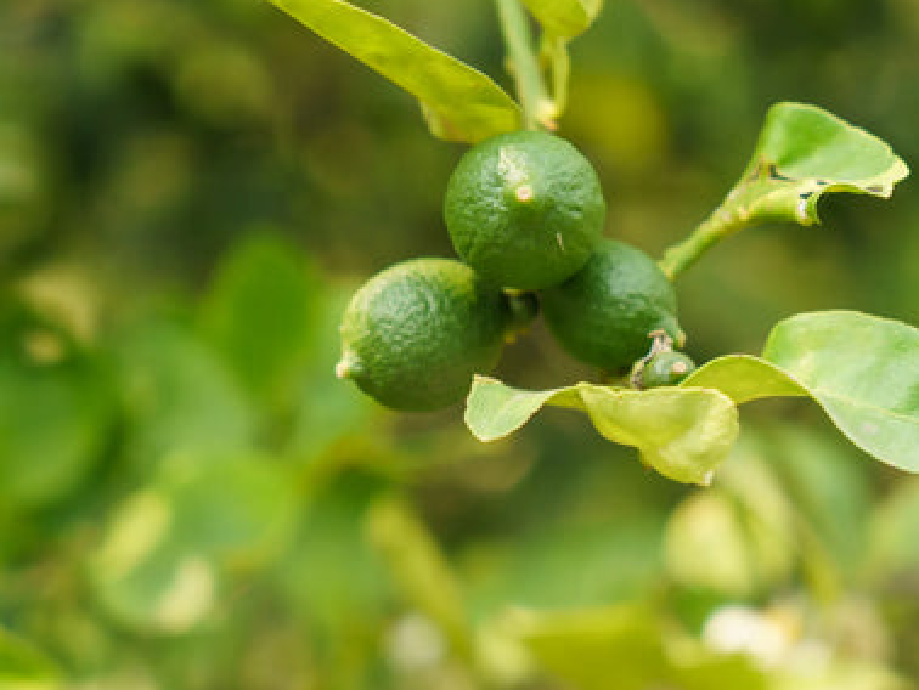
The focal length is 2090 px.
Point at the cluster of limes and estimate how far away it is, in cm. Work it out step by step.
Position in the image: (502, 280)
Opposite edges: (341, 336), (643, 251)
Size in the image = √((643 − 341)² + (336 − 251)²) = 314 px
Real size ≈ 6.2 cm
Depth = focal length × real size / size in the image = 2090 × 6.2 / 314 = 41.3 cm
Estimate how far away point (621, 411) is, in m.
0.37
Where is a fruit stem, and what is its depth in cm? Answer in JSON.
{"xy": [523, 59], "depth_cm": 44.5}
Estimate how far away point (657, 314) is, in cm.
41.5
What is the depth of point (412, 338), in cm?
41.2
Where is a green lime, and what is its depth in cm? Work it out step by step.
Position in the image: (421, 334)
Opposite edges: (339, 375), (502, 295)
Size in the image = √((502 − 339)² + (375 − 295)²) = 182 px
Real size ≈ 3.6 cm
Depth = focal length × real size / size in the image = 2090 × 3.6 / 182 = 41.3 cm
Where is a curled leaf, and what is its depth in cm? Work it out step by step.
Position in the image: (621, 421)
Opposite edges: (468, 399), (735, 438)
Size in the image = √((735 − 468)² + (438 − 399)²) = 270 px
Real size ≈ 4.8 cm
Depth = focal length × real size / size in the image = 2090 × 4.8 / 270 = 37.2 cm
